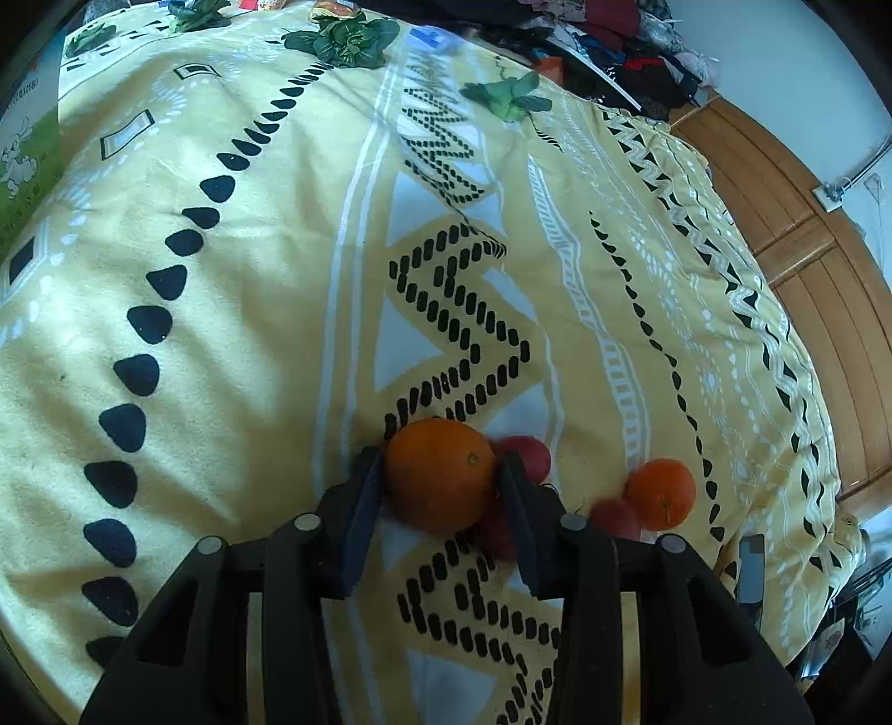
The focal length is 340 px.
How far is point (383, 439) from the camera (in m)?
0.116
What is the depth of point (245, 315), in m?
0.105
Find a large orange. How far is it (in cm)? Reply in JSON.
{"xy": [438, 462], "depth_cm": 10.0}
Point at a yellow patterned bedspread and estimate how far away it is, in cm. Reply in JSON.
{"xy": [277, 257], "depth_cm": 12.0}
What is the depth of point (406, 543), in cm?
10.4
